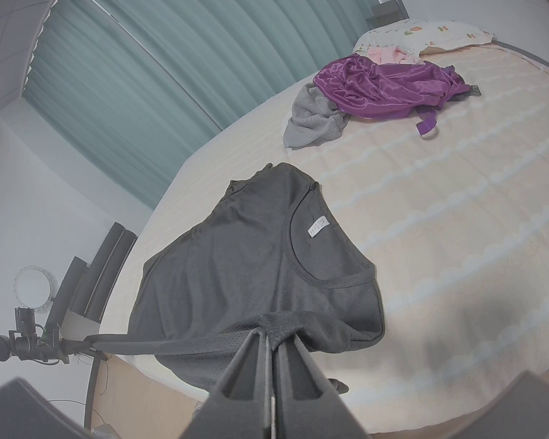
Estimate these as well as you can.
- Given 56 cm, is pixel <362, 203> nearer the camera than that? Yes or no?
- Yes
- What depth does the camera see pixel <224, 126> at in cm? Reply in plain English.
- Maybe 157.1 cm.
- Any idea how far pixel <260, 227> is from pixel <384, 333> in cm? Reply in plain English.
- They're about 24.8 cm apart.
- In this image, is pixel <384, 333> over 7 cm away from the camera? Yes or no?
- Yes
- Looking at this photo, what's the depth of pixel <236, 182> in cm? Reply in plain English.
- 47.9 cm.
